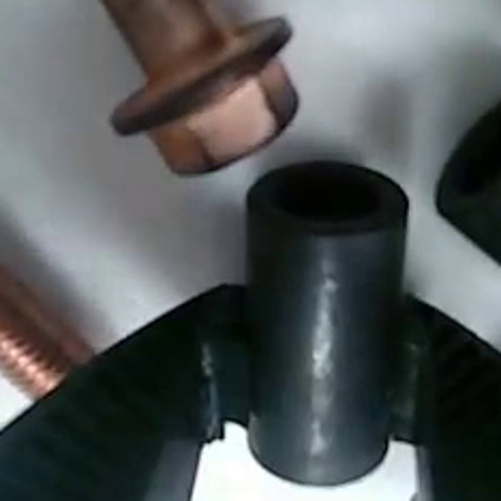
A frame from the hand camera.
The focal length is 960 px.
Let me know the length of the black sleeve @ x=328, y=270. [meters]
It's 0.038 meters long.
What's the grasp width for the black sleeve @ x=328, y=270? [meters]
Probably around 0.017 meters.
